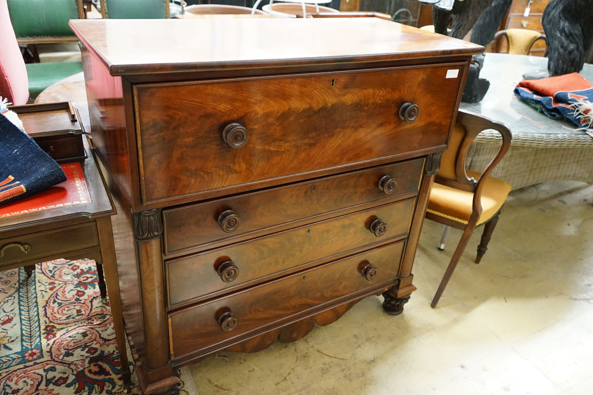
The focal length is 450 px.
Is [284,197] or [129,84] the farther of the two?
[284,197]

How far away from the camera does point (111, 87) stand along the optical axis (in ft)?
3.29

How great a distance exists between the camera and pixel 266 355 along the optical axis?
1.71 m

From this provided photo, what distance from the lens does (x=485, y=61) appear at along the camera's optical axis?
2994mm

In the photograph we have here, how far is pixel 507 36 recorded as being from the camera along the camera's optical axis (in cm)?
355

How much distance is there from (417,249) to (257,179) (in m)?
1.50

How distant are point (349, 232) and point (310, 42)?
65cm

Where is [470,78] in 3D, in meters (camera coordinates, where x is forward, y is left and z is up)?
(2.13, -0.83, 0.57)

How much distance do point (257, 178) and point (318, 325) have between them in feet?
2.89

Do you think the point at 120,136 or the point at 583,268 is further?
the point at 583,268

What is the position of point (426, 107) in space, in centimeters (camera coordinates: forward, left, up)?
(137, -40, 28)

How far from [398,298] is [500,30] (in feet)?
10.8

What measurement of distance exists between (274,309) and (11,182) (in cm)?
87

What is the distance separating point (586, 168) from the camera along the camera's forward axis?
242 cm

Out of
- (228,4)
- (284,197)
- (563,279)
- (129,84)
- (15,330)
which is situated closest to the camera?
(129,84)

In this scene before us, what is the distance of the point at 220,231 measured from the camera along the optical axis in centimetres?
124

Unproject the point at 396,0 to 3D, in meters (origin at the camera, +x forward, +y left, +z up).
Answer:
(4.89, -1.09, 2.16)

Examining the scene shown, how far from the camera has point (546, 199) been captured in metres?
3.00

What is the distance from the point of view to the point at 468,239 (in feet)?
6.17

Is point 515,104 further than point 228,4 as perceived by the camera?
No

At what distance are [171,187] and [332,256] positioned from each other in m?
0.69

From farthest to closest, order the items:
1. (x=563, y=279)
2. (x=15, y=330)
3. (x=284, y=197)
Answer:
(x=563, y=279)
(x=15, y=330)
(x=284, y=197)

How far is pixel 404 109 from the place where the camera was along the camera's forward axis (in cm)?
131
